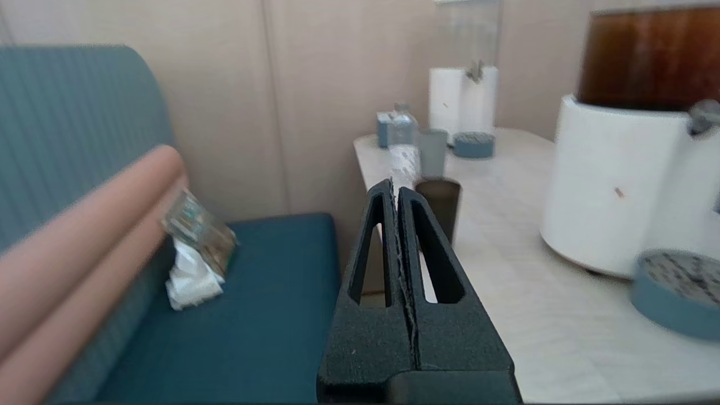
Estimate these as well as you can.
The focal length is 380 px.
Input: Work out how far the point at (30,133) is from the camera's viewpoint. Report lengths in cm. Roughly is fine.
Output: 65 cm
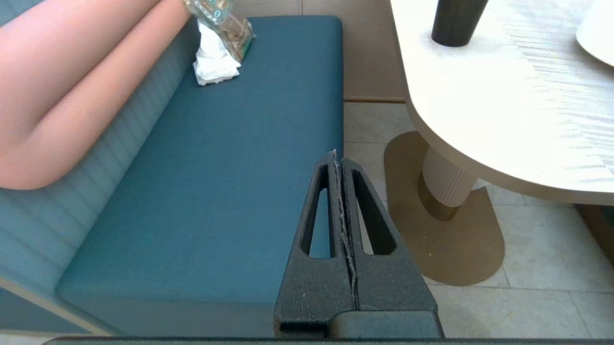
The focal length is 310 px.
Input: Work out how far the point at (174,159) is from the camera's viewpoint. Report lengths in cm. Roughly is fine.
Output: 73 cm
